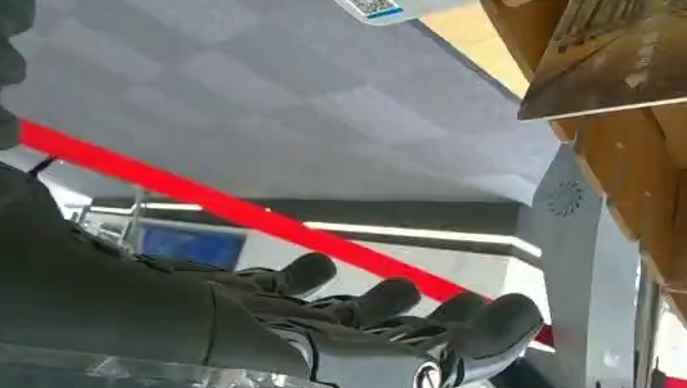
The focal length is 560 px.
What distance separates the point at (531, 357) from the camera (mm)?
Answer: The camera is 1198 millimetres from the point at (531, 357).
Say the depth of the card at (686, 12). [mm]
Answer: 99 millimetres or so.
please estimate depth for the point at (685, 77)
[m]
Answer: Maybe 0.090 metres.
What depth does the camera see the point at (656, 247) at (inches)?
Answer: Close to 8.0 inches.
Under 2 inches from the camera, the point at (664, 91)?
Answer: no
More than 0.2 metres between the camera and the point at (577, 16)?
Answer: no
